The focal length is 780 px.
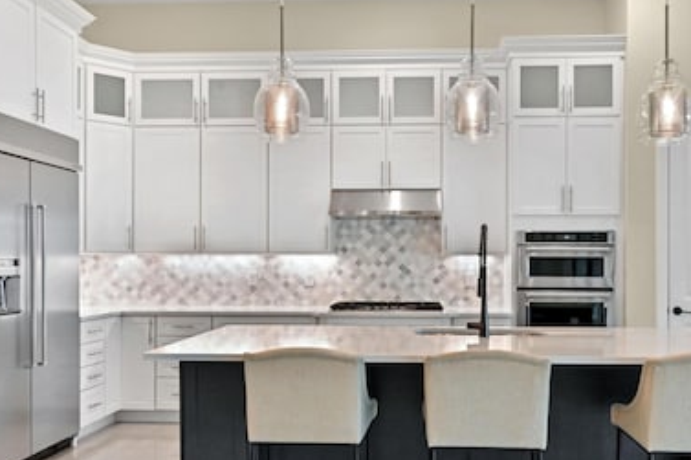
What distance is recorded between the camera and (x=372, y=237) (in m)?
6.53

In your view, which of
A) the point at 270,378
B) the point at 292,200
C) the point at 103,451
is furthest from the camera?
the point at 292,200

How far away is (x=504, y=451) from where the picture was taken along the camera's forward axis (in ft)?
11.8

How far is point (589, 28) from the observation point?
6.31m

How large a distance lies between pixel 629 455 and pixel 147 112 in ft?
14.9

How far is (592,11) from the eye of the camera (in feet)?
20.8

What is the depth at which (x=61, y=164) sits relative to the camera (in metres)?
5.20

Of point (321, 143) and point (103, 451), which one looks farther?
point (321, 143)

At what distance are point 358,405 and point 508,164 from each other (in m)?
3.22

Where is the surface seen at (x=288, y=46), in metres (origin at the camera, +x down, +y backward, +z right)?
(-1.52, -6.55, -0.47)

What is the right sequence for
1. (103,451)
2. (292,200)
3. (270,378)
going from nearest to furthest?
(270,378) < (103,451) < (292,200)

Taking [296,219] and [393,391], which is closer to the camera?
[393,391]

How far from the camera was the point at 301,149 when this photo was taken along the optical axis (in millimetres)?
6254

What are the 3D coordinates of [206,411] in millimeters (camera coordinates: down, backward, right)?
(852, -3658, -650)

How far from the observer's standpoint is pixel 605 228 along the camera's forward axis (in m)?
5.64

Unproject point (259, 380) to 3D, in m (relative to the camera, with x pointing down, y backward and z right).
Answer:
(0.61, -3.15, -0.35)

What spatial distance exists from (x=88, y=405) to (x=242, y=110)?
253 cm

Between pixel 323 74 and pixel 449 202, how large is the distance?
1436 mm

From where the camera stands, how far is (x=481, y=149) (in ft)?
19.8

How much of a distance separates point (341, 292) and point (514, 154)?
1.86 metres

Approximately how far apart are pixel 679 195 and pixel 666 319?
0.91 metres

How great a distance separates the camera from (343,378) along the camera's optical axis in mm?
3102

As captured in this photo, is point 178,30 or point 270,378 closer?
point 270,378
